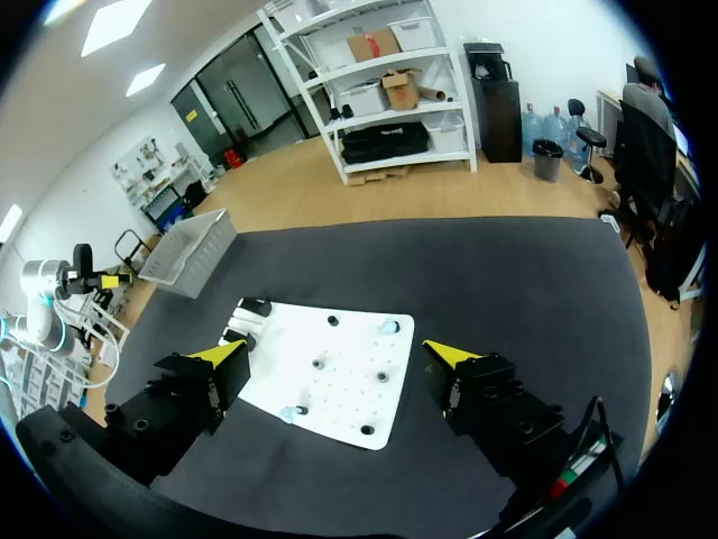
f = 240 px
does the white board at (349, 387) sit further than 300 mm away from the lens nope
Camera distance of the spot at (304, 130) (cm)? Approximately 343.7 cm.
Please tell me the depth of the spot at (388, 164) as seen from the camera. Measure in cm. The camera is 184.2 cm from the spot at (388, 164).
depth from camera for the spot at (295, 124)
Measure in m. That's 3.394 m.
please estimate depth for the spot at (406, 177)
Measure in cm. I'd say 181.9 cm.
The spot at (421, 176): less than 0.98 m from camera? nope
